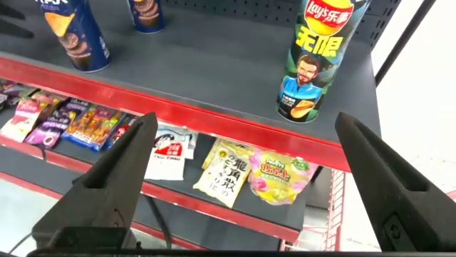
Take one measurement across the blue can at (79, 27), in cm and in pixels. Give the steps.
True size ~ 5.7 cm
Edges: (59, 39), (94, 20)
Size in the image = sqrt((94 - 59)**2 + (39 - 20)**2) = 40 px
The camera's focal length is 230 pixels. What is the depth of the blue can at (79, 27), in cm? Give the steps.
Distance = focal length * true size / size in the image = 230 * 5.7 / 40 = 32.8 cm
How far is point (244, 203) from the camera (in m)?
0.70
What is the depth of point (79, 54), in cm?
35.7
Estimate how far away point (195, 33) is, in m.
0.50
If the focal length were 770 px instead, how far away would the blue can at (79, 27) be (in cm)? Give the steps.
Distance = focal length * true size / size in the image = 770 * 5.7 / 40 = 109.7 cm
